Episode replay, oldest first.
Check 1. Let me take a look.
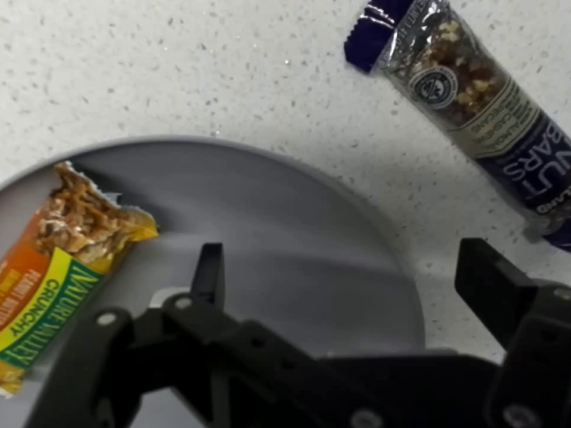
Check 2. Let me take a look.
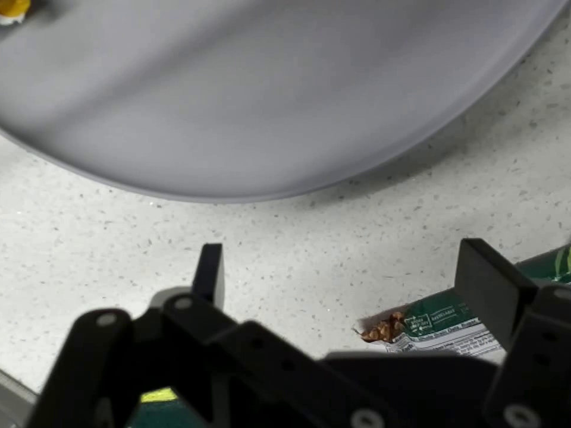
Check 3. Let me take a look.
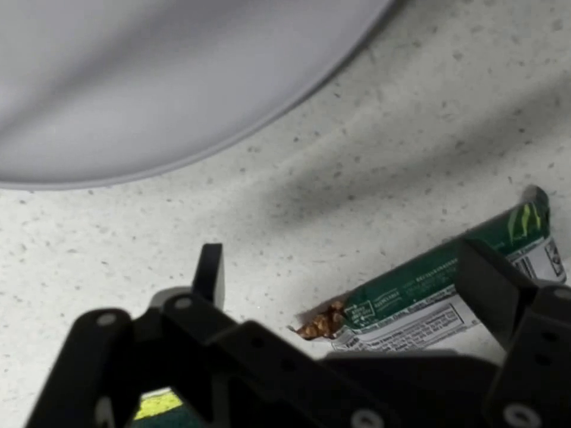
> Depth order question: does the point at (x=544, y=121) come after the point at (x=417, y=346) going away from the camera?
nope
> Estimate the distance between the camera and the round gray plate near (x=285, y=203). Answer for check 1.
21.1cm
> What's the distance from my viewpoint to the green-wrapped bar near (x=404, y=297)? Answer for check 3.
20.6cm
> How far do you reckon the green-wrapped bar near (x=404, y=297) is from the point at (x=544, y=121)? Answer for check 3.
9.4cm
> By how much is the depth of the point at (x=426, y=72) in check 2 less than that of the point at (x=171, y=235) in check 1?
3.4cm
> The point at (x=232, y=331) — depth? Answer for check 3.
9.4cm
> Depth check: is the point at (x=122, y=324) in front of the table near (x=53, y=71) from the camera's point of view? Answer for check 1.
yep
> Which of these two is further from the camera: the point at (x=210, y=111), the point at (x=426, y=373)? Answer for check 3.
the point at (x=210, y=111)
